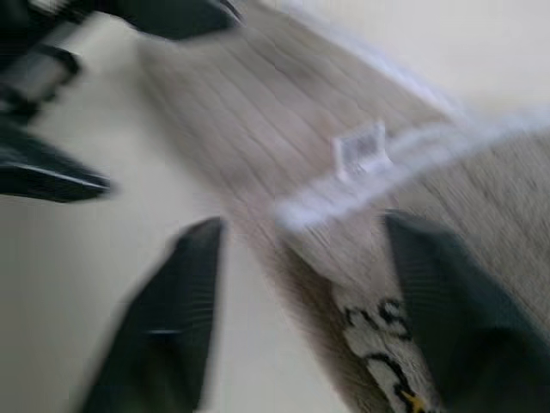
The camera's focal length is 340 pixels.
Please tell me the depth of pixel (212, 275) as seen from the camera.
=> Around 8.5 cm
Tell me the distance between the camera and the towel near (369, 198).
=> Around 11.4 cm
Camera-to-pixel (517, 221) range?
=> Around 9.5 cm
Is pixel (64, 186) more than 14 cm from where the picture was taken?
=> No
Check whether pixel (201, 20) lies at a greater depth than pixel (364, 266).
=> Yes
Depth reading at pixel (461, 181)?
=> Around 10.8 cm
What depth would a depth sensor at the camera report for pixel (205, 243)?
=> Around 8.5 cm
